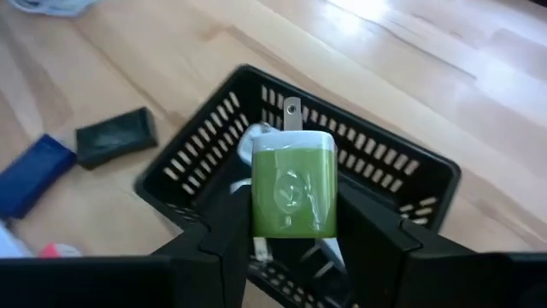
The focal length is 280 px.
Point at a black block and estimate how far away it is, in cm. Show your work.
Location: (120, 136)
Opposite edges: (77, 151), (154, 125)
Apparent span = √((154 - 77)² + (151 - 125)²) = 81 px
Real span ≈ 6.3 cm
Distance from the camera = focal length × real span / apparent span = 280 × 6.3 / 81 = 21.8 cm
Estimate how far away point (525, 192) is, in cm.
19.7
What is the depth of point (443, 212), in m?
0.146
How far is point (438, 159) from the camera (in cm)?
15.5
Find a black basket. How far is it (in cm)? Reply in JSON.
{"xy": [408, 178], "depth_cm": 17.6}
